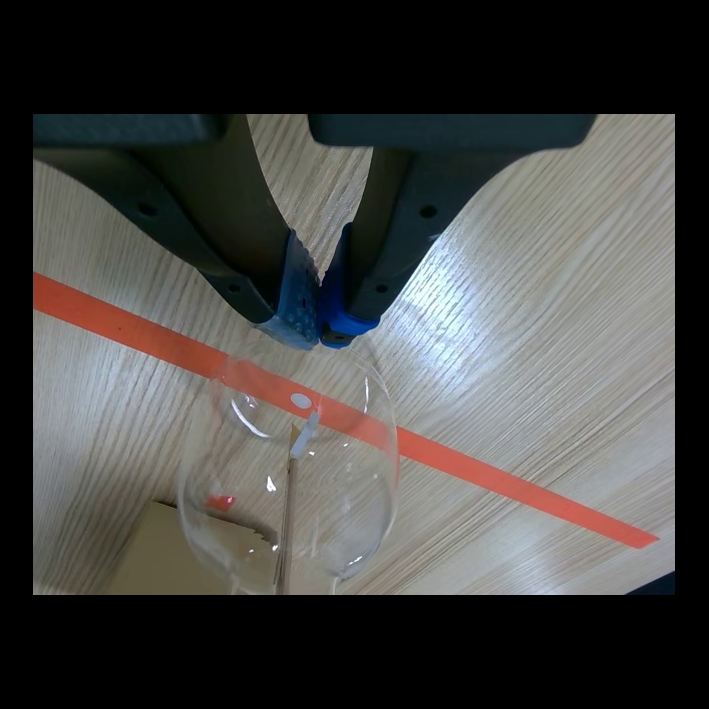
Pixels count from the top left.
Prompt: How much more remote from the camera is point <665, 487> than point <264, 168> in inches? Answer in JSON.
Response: {"answer_in": 4.7}

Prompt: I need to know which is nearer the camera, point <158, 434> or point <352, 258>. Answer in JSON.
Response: {"answer": "point <352, 258>"}

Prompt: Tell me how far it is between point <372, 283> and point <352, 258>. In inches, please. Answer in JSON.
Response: {"answer_in": 0.7}

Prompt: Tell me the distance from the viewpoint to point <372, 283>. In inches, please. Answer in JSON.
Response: {"answer_in": 4.1}

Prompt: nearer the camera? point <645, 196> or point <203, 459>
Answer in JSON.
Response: {"answer": "point <645, 196>"}

